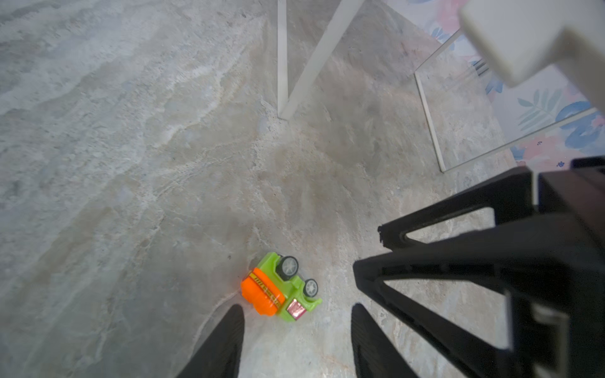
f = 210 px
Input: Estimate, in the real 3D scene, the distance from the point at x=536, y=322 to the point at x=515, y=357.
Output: Roughly 1.7 cm.
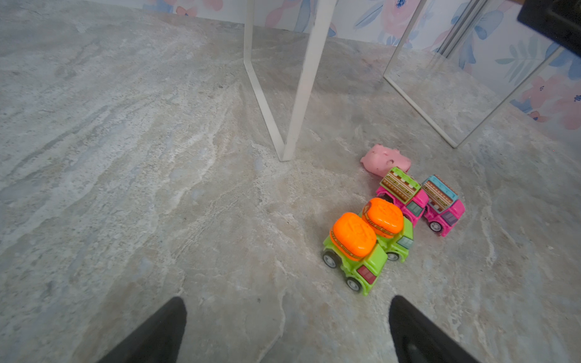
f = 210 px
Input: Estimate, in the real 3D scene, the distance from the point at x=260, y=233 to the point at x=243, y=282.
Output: Roughly 3.7 cm.
